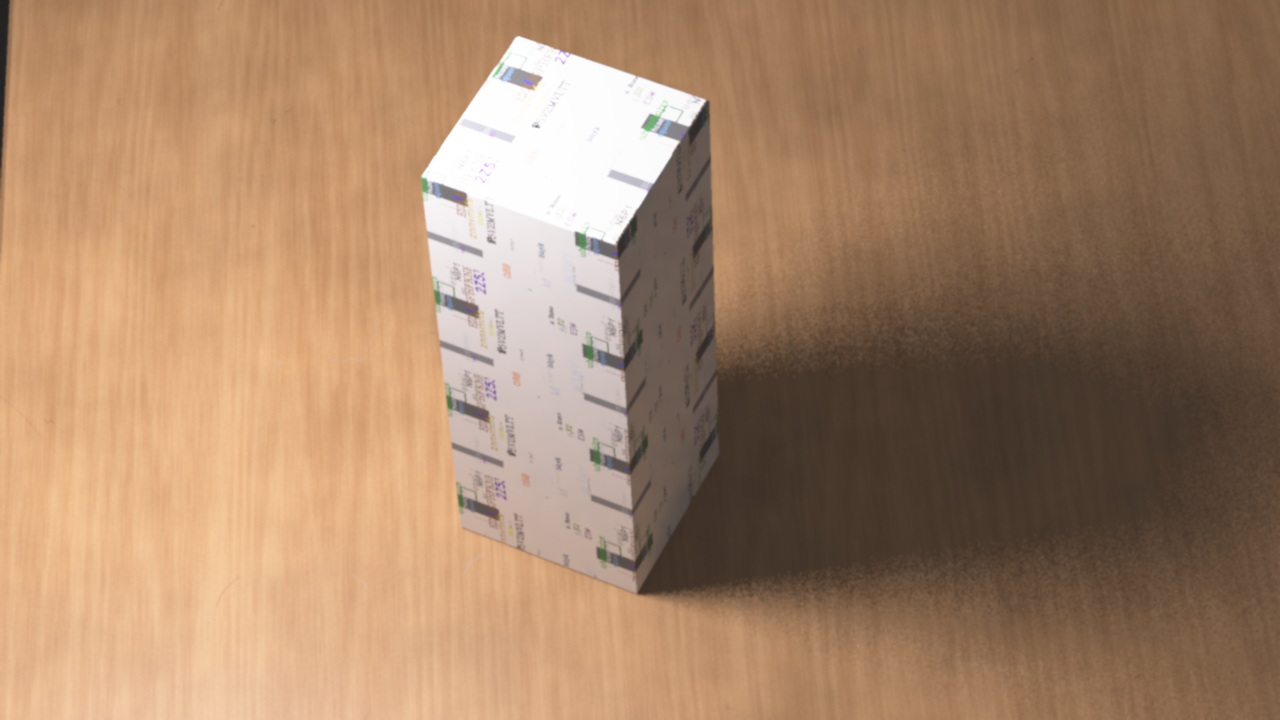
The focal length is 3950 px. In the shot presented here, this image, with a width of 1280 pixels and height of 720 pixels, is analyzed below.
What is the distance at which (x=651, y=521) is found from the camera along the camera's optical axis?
4.533 ft

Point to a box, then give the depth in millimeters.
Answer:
(576, 309), 1282 millimeters

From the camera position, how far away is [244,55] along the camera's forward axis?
156.4cm

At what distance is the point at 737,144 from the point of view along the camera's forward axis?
152.6cm

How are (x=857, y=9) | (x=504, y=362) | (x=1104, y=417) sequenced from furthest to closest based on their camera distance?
(x=857, y=9), (x=1104, y=417), (x=504, y=362)

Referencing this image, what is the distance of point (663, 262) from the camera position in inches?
51.00

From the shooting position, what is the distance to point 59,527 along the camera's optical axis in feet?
4.665

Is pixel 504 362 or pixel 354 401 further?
pixel 354 401

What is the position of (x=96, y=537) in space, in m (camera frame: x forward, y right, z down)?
(1.418, -0.195, 0.064)

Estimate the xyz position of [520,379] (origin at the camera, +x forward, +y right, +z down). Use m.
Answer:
(1.327, -0.040, 0.007)

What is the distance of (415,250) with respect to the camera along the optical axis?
1498mm

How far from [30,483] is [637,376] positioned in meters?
0.256

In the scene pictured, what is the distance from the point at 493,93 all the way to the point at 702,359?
0.461ft

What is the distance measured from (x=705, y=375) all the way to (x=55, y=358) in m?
0.256

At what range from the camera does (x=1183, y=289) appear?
1.474 m

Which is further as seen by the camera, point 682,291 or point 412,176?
point 412,176

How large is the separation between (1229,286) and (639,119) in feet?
0.982

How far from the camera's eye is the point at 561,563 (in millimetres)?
1403
